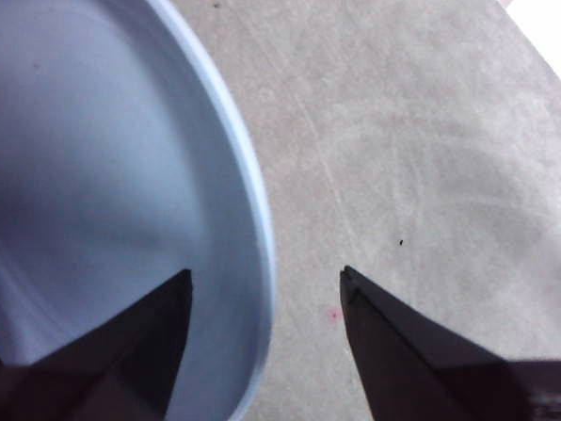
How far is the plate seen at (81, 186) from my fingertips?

Approximately 9.1 cm.

